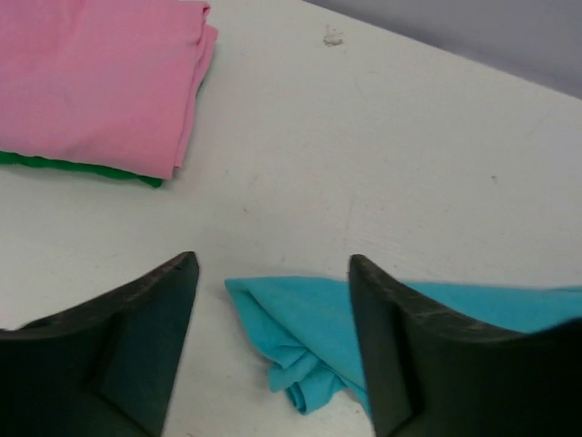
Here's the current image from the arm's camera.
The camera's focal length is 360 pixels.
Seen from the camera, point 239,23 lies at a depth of 47cm.
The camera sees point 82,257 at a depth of 34cm.
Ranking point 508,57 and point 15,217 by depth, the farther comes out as point 508,57.
